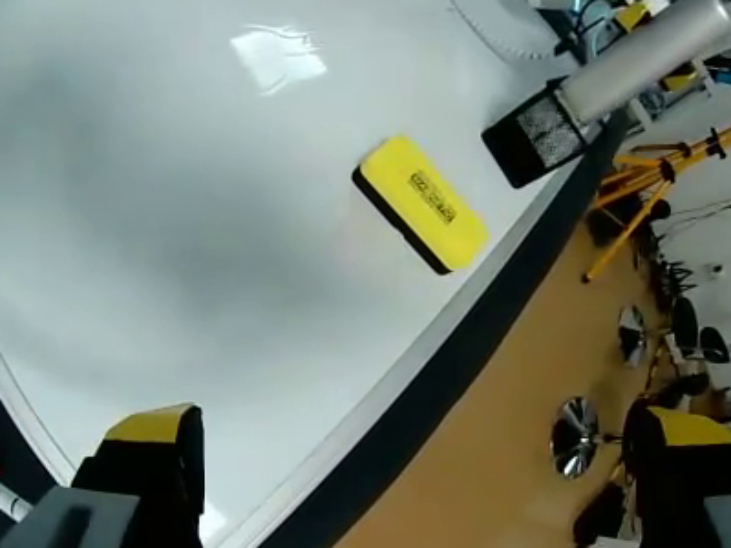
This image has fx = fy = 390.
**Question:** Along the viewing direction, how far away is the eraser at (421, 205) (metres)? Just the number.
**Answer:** 0.280

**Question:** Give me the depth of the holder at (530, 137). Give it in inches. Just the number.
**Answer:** 14.1

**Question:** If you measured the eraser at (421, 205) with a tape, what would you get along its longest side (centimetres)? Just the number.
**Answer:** 11.2

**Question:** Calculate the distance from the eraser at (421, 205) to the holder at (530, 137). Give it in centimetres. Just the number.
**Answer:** 15.5

